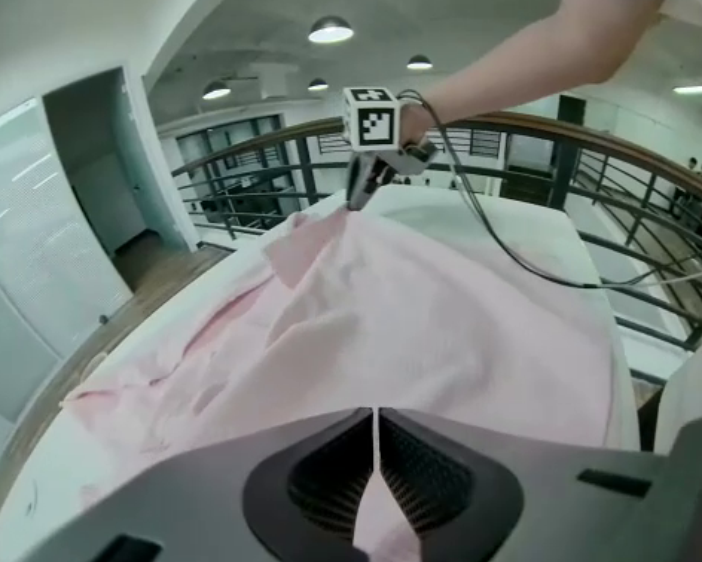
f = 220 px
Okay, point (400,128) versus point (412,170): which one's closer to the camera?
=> point (400,128)
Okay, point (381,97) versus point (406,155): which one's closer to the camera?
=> point (381,97)
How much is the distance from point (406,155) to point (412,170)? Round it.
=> about 3 centimeters
